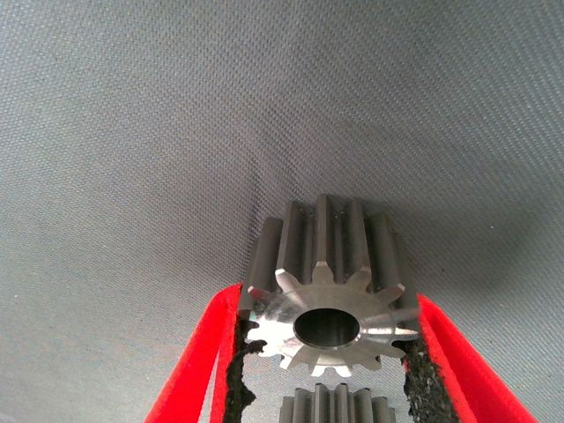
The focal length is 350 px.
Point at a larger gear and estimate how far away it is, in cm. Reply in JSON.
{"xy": [339, 303], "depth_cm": 7.2}
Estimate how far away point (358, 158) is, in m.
0.08
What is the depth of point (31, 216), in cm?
10.1
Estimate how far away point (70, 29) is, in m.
0.07
